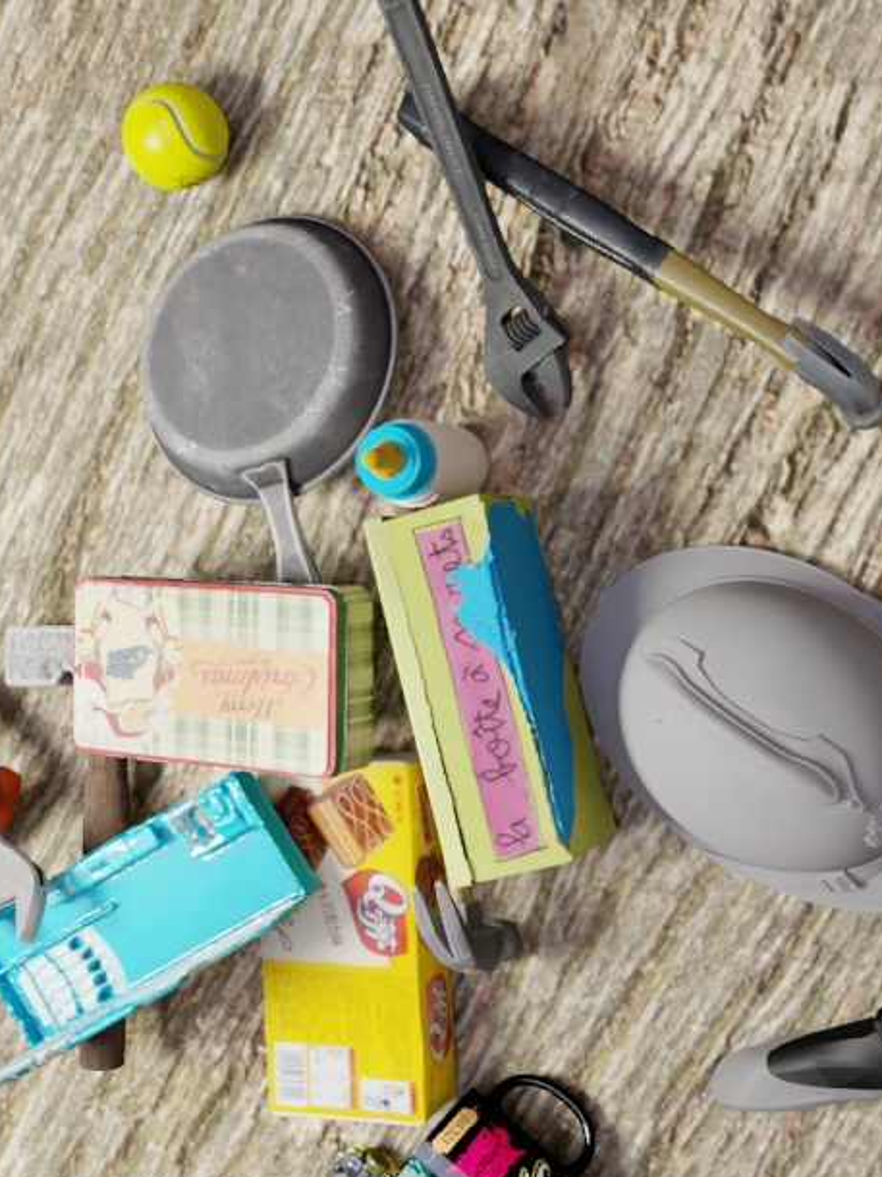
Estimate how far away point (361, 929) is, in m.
1.097
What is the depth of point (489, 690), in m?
1.010
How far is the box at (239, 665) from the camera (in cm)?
107.8
